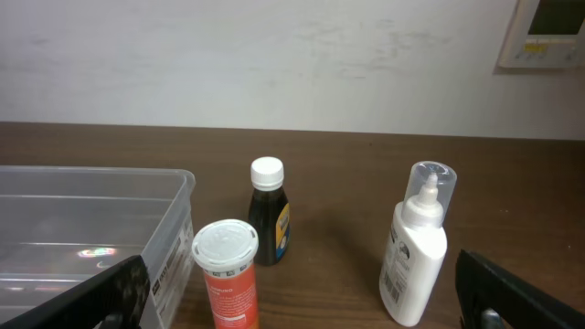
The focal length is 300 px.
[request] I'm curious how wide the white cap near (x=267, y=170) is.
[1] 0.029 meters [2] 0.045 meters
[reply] 1
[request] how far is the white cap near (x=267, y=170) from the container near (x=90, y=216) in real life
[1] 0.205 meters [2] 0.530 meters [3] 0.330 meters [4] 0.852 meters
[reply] 1
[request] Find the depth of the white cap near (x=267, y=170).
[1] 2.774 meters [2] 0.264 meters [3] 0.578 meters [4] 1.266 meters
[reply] 2
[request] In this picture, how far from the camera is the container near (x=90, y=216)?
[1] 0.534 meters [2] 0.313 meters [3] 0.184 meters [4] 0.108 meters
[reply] 2
